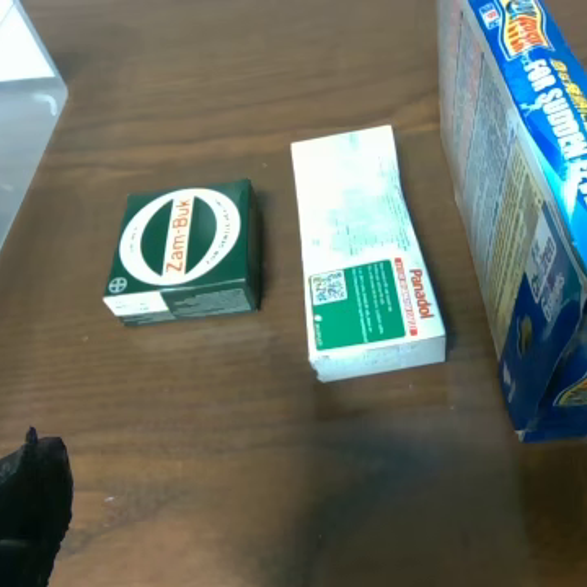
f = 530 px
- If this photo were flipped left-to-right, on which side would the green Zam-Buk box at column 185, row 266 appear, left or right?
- right
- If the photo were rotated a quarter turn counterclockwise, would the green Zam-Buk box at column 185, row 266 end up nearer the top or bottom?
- bottom
